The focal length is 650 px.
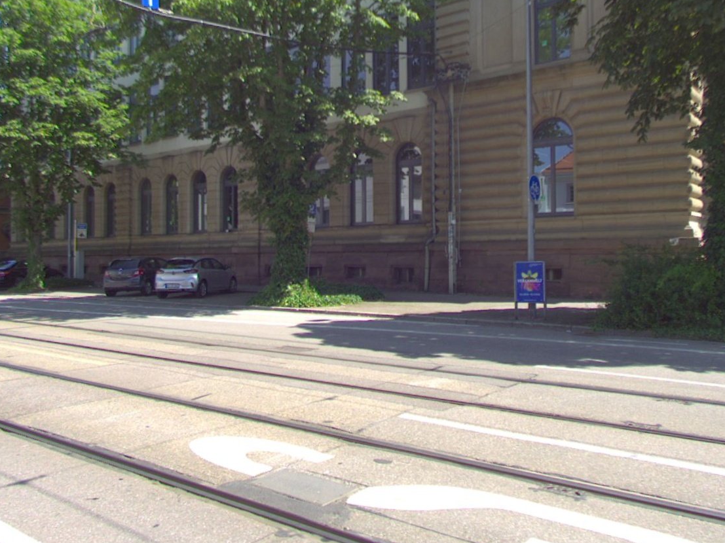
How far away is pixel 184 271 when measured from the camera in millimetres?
22867

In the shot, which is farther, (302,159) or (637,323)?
(302,159)

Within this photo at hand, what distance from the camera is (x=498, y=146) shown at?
20.9 m

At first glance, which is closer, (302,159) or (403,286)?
(302,159)

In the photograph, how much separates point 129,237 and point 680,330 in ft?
96.3

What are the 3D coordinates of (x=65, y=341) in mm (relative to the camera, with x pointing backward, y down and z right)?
(-11963, 1209, -5346)

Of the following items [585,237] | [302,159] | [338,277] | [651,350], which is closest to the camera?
[651,350]

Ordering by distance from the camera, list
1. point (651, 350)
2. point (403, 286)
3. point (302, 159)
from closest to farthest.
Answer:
1. point (651, 350)
2. point (302, 159)
3. point (403, 286)

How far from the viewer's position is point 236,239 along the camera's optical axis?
29603 millimetres

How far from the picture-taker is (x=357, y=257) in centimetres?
2499

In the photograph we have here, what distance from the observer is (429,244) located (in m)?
22.6

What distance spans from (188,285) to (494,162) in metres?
11.1

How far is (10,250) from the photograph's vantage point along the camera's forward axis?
4497 centimetres

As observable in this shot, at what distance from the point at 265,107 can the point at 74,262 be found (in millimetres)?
18826

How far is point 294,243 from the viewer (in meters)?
19.4

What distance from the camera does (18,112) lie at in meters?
27.2

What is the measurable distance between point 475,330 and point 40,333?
29.0 feet

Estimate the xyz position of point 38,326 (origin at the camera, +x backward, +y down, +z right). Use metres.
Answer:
(-14.62, 1.17, -7.12)

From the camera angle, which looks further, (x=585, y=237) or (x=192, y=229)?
(x=192, y=229)

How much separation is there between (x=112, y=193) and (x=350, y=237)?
18392 millimetres

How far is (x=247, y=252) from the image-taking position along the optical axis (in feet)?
93.8

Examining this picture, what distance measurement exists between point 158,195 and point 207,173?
13.3 feet

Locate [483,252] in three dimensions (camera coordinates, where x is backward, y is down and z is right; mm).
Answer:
(-21327, -624, 3970)
